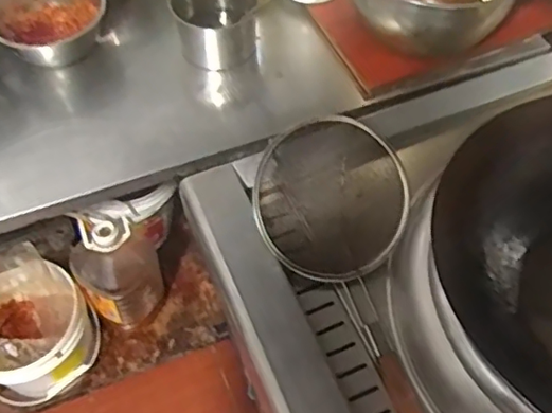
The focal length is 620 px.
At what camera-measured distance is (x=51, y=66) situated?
39.00 inches

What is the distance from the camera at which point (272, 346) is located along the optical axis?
0.720 metres

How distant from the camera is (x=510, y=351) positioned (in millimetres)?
747

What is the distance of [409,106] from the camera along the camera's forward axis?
3.143 ft

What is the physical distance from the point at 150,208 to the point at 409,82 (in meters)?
0.674

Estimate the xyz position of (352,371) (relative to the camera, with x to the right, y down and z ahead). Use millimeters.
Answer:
(96, 202, 770)

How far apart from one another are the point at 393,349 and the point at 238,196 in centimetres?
29.6

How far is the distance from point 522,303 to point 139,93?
0.647 m

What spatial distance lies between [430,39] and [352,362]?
1.551 ft

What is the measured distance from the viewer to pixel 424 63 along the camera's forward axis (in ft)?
3.030

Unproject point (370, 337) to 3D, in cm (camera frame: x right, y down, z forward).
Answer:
(12.1, 16.5, 78.7)

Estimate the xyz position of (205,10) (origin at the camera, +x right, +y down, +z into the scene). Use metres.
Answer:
(-0.117, -0.330, 1.020)

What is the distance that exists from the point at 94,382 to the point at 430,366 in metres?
0.935

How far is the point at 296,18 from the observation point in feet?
3.453

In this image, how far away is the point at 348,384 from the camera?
2.506ft

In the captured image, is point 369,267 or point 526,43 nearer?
point 369,267

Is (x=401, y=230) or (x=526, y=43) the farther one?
(x=526, y=43)

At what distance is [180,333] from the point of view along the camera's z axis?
152.3 cm

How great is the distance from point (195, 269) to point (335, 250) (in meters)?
0.785

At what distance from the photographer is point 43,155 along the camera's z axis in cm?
91.0
